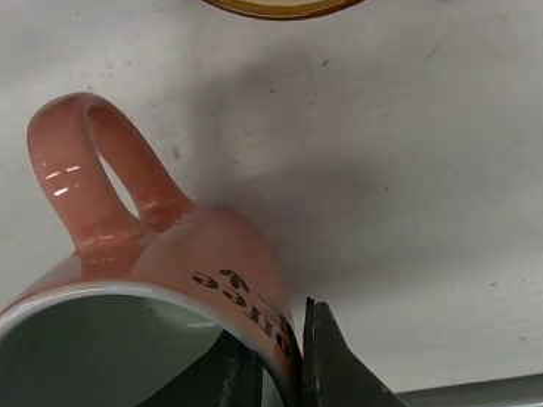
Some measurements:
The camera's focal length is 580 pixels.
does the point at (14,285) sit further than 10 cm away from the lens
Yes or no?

Yes

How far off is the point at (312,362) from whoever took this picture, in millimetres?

102 mm

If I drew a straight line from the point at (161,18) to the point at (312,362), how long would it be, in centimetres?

11.2 cm

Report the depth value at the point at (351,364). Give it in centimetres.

10.0 cm

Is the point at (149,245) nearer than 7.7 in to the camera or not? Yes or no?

Yes

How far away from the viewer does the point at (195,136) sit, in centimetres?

18.1 cm

